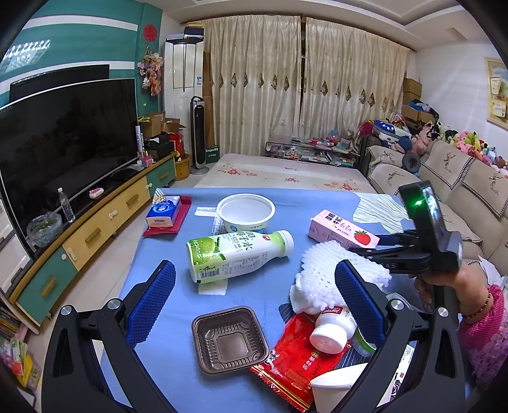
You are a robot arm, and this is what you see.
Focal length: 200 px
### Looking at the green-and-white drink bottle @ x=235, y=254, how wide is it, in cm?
My estimate is 5.9 cm.

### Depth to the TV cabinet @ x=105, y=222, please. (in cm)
Around 111.9 cm.

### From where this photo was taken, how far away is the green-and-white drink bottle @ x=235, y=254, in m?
It's 0.234 m away.

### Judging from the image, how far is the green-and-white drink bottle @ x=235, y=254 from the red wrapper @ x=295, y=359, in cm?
About 14.1 cm apart.

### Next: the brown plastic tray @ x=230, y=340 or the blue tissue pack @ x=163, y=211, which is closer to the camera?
That would be the brown plastic tray.

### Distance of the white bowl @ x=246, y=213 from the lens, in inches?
Estimated at 12.9 in.

